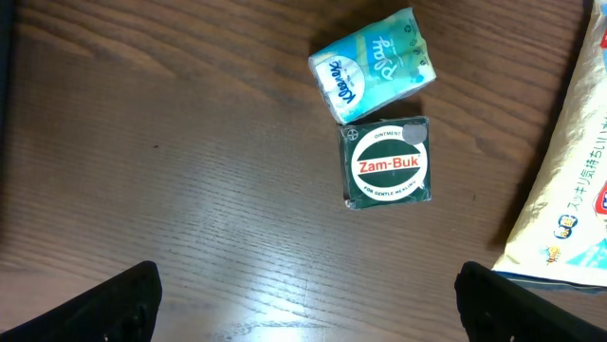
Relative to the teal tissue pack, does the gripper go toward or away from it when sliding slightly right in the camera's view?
Toward.
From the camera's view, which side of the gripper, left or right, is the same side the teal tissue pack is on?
Right.
